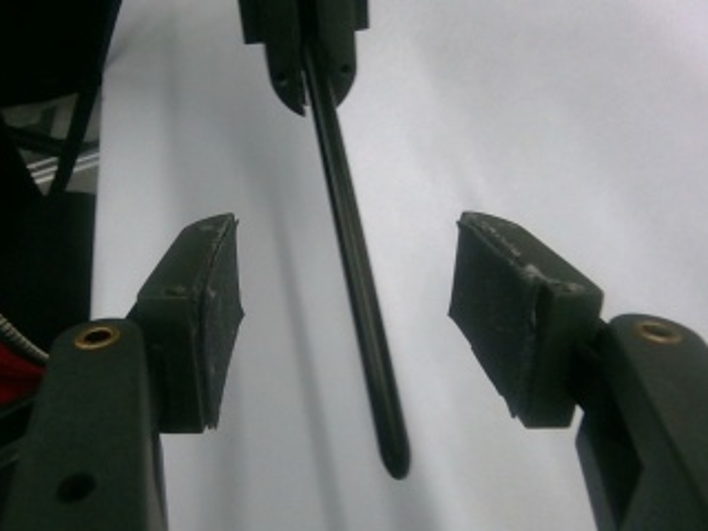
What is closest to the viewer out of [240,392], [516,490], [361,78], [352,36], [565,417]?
[565,417]

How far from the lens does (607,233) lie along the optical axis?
19.1cm

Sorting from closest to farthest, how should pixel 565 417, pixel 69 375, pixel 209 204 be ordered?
pixel 69 375 → pixel 565 417 → pixel 209 204

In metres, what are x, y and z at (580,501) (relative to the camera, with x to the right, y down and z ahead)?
(0.066, 0.069, 0.146)

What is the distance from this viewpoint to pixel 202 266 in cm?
8.3

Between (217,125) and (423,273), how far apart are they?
0.144 metres

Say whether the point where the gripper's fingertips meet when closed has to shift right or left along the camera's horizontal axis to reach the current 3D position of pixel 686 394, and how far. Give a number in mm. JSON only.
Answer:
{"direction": "right", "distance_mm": 42}

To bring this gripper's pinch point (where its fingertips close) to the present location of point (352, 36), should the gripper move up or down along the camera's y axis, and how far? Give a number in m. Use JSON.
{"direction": "up", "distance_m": 0.066}

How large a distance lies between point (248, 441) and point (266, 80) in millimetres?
198

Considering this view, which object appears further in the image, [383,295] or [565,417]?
[383,295]

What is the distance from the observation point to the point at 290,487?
0.157m

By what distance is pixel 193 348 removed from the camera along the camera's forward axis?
0.075 meters

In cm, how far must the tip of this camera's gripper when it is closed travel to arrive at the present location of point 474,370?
7.7

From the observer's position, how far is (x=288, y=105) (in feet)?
0.428

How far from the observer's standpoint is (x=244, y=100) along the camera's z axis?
0.265 meters

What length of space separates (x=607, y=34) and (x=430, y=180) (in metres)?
0.126

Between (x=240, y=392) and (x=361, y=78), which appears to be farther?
(x=361, y=78)

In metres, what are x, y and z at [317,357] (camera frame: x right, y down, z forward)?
(-0.014, 0.034, 0.180)

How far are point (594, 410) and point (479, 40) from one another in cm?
23.6

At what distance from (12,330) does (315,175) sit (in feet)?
0.458

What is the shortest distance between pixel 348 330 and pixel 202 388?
0.108m

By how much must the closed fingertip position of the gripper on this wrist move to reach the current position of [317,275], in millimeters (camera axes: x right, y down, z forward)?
(-15, -2, 86)

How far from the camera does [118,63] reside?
302 mm

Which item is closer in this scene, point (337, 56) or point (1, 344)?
point (337, 56)

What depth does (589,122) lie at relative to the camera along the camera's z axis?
222 millimetres

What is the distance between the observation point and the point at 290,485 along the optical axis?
0.157 metres

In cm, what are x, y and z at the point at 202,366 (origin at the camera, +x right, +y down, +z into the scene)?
(-2.5, 1.7, 7.8)
